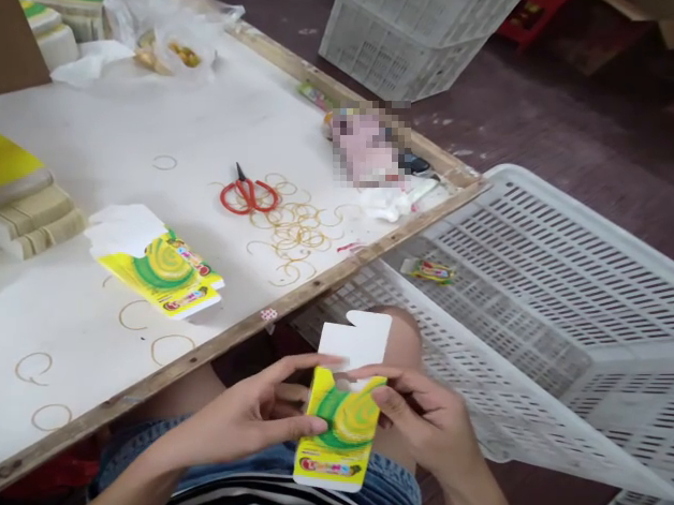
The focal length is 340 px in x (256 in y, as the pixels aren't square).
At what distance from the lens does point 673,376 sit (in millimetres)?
773

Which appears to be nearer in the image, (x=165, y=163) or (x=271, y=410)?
(x=271, y=410)

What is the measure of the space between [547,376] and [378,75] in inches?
63.84

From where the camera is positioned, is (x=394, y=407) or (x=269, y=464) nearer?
(x=394, y=407)

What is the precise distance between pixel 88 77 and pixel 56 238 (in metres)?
0.381

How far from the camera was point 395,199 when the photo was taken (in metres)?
0.541

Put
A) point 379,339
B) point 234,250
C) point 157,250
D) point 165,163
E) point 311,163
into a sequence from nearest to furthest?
point 379,339, point 157,250, point 234,250, point 165,163, point 311,163

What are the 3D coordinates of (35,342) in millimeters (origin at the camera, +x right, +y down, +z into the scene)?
(-314, 121, 287)

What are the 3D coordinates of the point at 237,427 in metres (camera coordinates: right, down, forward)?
(-0.068, 0.164, 0.214)

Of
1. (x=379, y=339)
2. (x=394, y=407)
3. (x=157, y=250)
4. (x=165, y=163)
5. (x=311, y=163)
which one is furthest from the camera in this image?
(x=311, y=163)

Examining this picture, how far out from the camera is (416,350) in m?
0.498

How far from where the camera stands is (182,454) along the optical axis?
196 millimetres

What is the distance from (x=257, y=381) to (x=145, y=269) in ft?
0.598

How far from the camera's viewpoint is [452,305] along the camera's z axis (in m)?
0.895

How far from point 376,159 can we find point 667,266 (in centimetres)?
56.4

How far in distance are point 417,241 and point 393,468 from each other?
0.742 meters

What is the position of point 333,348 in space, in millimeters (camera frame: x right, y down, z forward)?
(-2, 108, 286)

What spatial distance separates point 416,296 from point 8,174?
552 mm

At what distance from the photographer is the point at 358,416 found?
25.8cm

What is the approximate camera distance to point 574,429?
0.504 meters

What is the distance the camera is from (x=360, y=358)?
28.8 centimetres

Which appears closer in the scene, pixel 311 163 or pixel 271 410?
pixel 271 410

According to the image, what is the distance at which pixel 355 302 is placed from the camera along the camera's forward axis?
26.78 inches
